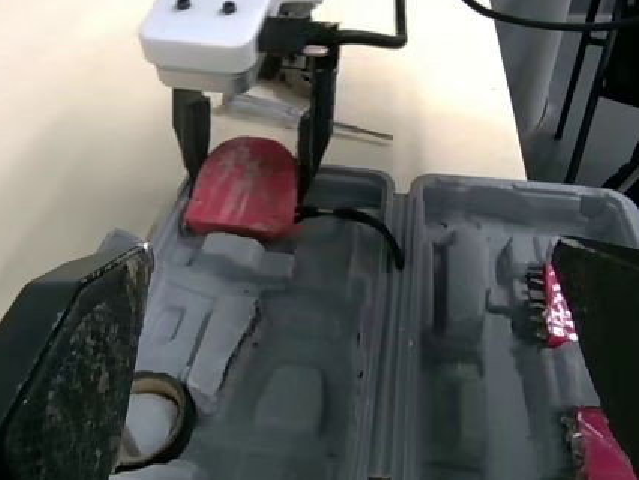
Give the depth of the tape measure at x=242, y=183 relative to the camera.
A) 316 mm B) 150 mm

A

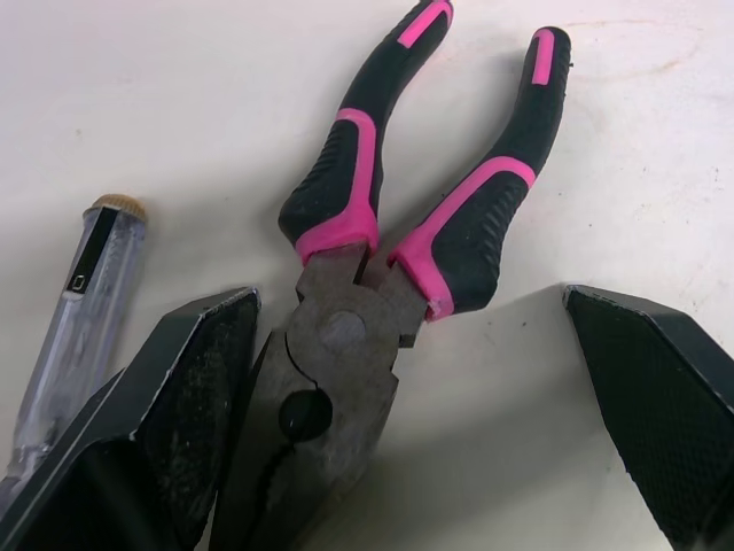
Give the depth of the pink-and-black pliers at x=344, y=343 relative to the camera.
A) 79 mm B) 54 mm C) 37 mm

A

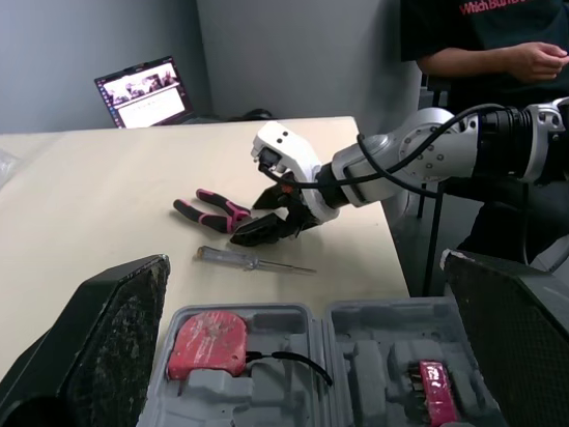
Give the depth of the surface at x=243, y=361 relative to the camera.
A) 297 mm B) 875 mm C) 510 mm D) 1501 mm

A

